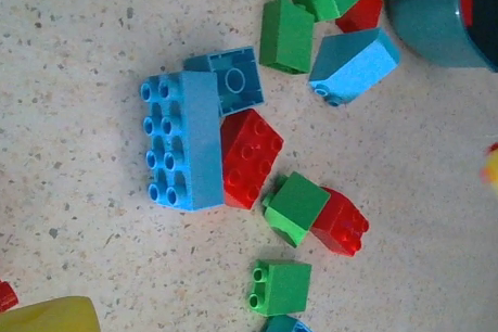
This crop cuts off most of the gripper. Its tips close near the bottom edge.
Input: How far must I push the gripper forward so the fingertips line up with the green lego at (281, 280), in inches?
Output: Roughly 5.3 inches
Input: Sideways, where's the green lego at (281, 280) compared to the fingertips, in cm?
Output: Left by 1.2 centimetres
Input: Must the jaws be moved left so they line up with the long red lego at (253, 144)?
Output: Yes
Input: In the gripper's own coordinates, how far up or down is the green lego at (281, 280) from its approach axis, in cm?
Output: Down by 11.1 centimetres
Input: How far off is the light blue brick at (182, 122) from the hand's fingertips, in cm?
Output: Roughly 12.1 centimetres
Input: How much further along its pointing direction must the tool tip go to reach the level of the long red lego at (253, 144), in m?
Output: Roughly 0.146 metres
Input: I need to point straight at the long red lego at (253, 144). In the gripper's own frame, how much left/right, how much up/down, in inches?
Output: Left by 1.1 inches, down by 0.9 inches
